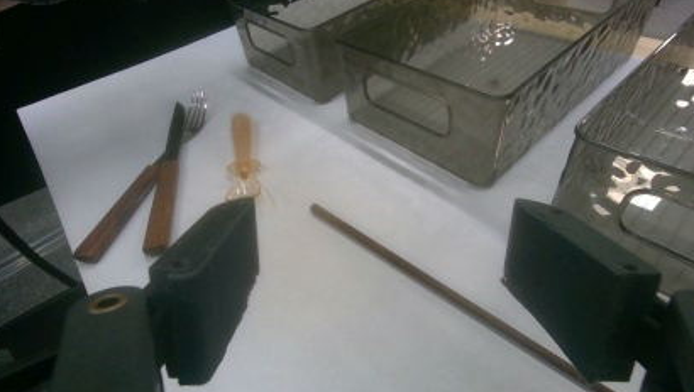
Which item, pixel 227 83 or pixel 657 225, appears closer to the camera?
pixel 657 225

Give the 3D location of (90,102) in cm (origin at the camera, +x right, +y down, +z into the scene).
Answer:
(-30.1, -11.0, 42.9)

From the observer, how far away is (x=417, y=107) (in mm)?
265

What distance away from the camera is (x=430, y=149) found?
0.911 feet

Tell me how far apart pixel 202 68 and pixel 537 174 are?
1.307ft

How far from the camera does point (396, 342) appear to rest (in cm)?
19.7

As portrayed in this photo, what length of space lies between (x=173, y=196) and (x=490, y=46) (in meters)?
0.358

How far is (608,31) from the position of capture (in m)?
0.275

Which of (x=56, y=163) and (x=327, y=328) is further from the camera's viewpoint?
(x=56, y=163)

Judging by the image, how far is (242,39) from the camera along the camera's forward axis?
41.8 cm

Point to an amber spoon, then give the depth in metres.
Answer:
(242, 144), 0.324 metres

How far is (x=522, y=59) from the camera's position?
378 millimetres

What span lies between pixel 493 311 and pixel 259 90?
0.323 metres

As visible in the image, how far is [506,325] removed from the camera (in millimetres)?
194

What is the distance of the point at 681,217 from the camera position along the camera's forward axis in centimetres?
20.1

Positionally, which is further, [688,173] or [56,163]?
[56,163]

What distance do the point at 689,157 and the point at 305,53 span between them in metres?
0.309

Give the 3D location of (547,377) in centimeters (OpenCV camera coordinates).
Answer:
(9.7, 8.8, 17.6)
